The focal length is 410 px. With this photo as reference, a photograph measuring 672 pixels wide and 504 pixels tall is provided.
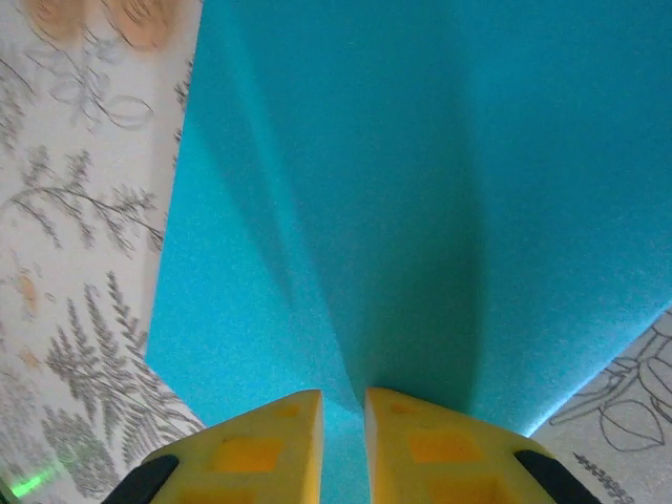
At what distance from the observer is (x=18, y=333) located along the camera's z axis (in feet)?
0.661

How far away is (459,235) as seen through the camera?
7.1cm

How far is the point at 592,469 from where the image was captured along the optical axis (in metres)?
0.072

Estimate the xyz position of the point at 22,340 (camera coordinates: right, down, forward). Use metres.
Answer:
(-0.157, 0.044, 0.200)

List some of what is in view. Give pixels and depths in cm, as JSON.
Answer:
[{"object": "paper", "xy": [348, 189], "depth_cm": 8.1}]

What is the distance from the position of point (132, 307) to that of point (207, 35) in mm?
93

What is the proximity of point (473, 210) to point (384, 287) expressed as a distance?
0.076ft

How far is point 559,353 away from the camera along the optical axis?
6.8 centimetres

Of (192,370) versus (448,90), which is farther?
(192,370)

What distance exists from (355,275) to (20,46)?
139 millimetres

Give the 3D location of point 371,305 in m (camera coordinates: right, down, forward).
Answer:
(0.007, 0.011, 0.085)

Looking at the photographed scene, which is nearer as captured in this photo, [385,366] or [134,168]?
[385,366]

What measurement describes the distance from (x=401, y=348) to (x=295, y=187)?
0.131 ft

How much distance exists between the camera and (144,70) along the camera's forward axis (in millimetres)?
106

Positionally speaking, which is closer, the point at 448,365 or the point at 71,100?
the point at 448,365

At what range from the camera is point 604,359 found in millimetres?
65

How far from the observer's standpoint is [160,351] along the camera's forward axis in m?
0.134

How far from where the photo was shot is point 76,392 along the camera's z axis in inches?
7.19
